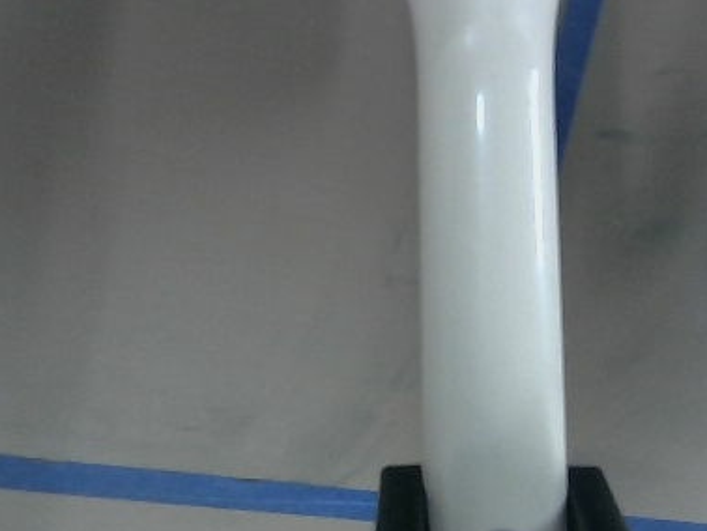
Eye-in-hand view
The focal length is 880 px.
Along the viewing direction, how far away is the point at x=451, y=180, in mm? 142 mm.
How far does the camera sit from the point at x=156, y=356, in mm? 238 mm.
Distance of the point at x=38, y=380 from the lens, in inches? 9.3 in.
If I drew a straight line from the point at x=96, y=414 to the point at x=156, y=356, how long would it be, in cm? 2.2 cm.
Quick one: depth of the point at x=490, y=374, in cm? 13.7 cm.
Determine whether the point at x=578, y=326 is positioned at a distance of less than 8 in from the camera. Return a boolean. False
